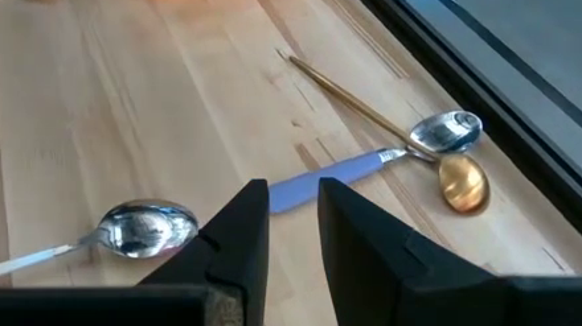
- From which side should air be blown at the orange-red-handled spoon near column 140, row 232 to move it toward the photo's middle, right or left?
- Left
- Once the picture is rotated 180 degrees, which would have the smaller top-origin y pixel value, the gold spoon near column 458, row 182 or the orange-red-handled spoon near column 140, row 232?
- The orange-red-handled spoon
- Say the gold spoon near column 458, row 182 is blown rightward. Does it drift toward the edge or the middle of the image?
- The edge
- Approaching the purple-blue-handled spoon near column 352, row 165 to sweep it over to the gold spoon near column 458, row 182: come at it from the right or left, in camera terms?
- Left
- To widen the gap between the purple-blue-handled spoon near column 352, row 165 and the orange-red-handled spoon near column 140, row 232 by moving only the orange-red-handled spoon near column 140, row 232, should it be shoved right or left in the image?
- Left
